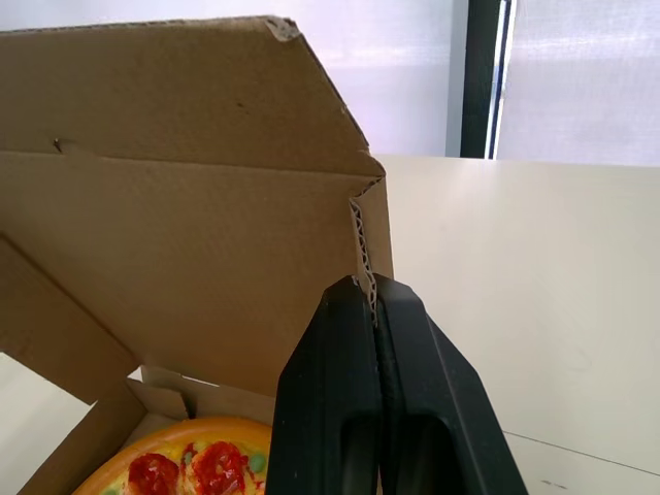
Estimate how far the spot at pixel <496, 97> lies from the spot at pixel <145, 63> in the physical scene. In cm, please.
73.7

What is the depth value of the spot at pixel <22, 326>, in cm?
20.3

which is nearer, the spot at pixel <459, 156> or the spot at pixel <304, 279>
spot at pixel <304, 279>

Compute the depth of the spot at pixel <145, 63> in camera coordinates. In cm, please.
7.7

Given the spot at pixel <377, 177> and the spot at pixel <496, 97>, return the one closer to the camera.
spot at pixel <377, 177>

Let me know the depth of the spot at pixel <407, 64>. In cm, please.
71.2

